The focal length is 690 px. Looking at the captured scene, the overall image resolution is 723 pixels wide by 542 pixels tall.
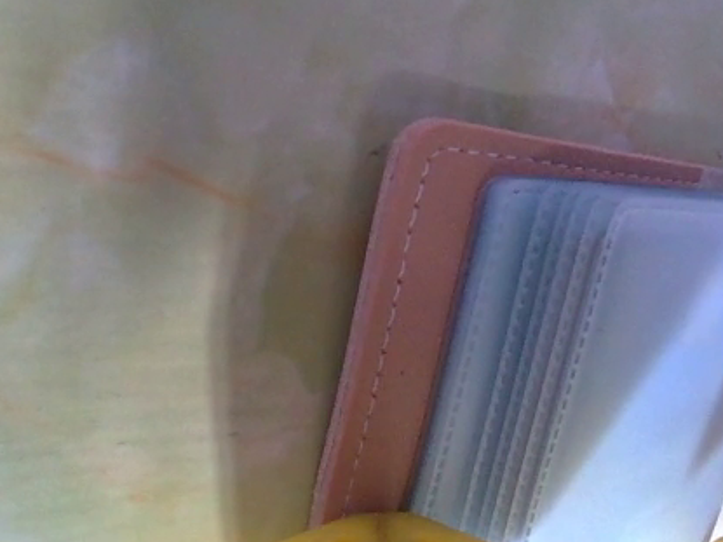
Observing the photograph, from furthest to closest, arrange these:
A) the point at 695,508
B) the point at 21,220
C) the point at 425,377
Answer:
the point at 695,508, the point at 425,377, the point at 21,220

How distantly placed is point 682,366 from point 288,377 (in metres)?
0.059

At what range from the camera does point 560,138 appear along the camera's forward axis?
94mm

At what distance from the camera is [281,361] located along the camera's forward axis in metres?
0.079

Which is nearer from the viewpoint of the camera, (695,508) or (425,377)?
(425,377)

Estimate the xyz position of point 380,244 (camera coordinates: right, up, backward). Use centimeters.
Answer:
(0.2, 0.3, -7.7)

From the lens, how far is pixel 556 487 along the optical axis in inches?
3.65

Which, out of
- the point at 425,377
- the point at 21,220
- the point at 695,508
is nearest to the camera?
the point at 21,220

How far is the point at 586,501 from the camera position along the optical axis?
0.319ft

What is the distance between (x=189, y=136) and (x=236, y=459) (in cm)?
3.7

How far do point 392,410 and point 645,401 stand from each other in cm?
4.0

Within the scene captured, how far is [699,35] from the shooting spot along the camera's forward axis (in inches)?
4.08

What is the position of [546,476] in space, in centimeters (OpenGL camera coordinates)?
(2.5, -2.8, -9.1)

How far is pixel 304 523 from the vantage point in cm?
8.8

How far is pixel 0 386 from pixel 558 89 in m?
0.074

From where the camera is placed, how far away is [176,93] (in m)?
0.064

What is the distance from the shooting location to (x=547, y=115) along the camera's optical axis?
0.299 ft

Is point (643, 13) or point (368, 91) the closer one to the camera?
point (368, 91)

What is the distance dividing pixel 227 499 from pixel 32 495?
0.022 meters

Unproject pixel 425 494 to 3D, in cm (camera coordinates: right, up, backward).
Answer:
(0.8, -2.9, -8.8)

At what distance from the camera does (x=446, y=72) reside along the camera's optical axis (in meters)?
0.080

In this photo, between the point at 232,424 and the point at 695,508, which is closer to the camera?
the point at 232,424

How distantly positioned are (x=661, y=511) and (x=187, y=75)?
0.324 ft
